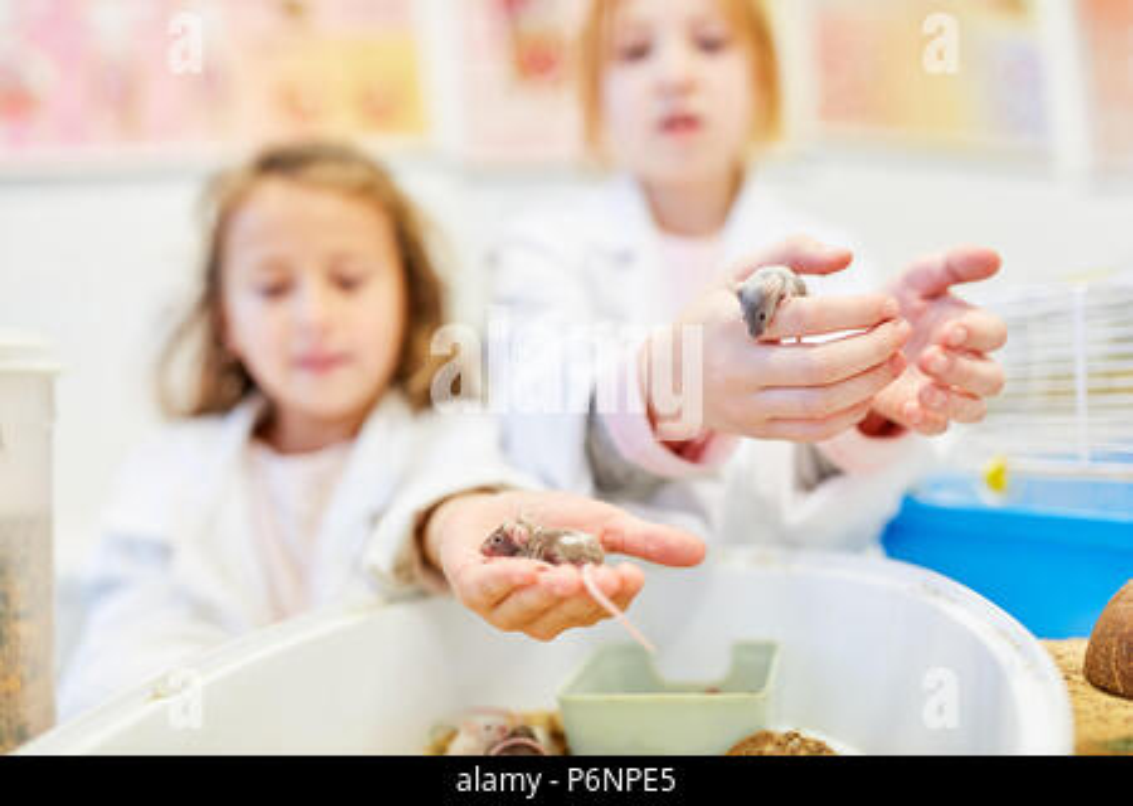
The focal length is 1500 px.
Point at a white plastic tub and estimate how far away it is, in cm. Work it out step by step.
Position in the image: (446, 666)
Edges: (23, 749), (1043, 651)
Apparent span = sqrt((1043 - 23)**2 + (749 - 651)**2) = 1025 px
Actual span ~ 54.5 cm
Distance from the camera = focal length * actual span / apparent span = 1500 * 54.5 / 1025 = 79.8 cm
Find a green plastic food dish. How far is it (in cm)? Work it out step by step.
Position in the image: (665, 706)
Edges: (560, 711), (771, 693)
Apparent span = sqrt((771 - 560)**2 + (711 - 693)**2) = 212 px
Actual span ~ 10.7 cm
Distance from the camera = focal length * actual span / apparent span = 1500 * 10.7 / 212 = 75.7 cm
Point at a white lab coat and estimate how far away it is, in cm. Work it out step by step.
Position in the image: (212, 550)
Edges: (86, 610), (494, 429)
Apparent span = sqrt((494 - 86)**2 + (610 - 429)**2) = 446 px
Actual span ~ 32.0 cm
Distance from the camera = focal length * actual span / apparent span = 1500 * 32.0 / 446 = 107.6 cm
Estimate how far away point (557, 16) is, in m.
1.441
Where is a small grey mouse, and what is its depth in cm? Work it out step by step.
Position in the image: (560, 555)
Edges: (502, 525), (653, 648)
Apparent span = sqrt((653 - 502)**2 + (648 - 525)**2) = 195 px
Actual span ~ 8.8 cm
Distance from the camera = focal length * actual span / apparent span = 1500 * 8.8 / 195 = 67.7 cm
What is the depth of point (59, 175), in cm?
141.1
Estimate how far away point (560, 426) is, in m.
0.895
